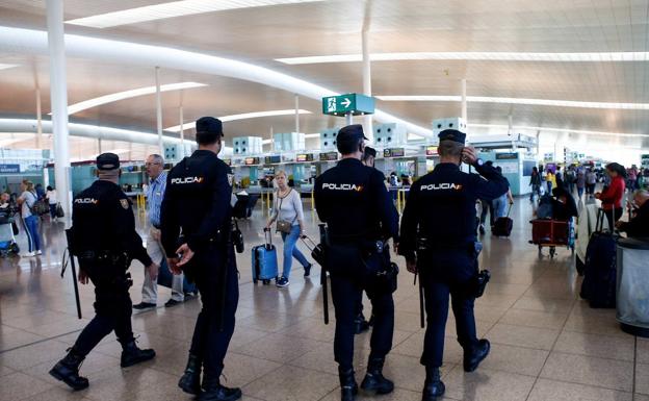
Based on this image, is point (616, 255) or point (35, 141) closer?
point (616, 255)

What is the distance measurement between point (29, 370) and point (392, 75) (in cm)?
2343

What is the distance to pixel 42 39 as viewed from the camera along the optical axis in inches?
658

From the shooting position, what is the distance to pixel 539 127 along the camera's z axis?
46.3 metres

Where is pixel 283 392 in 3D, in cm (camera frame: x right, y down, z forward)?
(-29, 133, 348)

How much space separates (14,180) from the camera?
102ft

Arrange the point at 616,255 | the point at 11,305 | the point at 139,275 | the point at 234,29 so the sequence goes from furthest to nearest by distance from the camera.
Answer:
the point at 234,29
the point at 139,275
the point at 11,305
the point at 616,255

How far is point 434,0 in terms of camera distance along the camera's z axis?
14195 millimetres

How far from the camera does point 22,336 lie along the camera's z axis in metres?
4.97

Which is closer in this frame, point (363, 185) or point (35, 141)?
point (363, 185)

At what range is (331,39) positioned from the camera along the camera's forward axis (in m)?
18.9

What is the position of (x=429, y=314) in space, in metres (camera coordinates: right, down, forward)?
(0.70, 0.76, 3.34)

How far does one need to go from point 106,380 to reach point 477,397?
2.71 metres

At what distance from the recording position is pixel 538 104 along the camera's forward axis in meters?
32.1

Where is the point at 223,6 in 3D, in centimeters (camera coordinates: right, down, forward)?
(-308, -588, 1516)

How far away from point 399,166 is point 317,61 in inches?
298

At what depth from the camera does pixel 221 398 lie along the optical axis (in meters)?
3.28

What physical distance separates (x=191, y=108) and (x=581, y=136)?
4121 centimetres

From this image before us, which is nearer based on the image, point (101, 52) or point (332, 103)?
point (332, 103)

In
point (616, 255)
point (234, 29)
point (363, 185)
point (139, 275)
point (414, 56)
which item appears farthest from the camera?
point (414, 56)

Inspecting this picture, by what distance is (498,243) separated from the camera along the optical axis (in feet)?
34.1

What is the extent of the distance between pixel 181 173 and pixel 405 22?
1500 centimetres

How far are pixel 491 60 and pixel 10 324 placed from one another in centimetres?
2057
